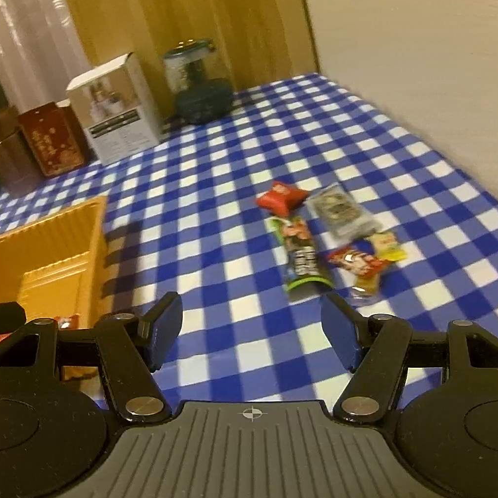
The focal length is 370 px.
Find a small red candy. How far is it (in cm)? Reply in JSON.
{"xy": [281, 198], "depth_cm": 42.4}
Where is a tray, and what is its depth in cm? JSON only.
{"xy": [46, 265], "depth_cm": 48.4}
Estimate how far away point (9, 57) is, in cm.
133.3
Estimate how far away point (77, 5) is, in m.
0.641
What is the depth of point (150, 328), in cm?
9.3
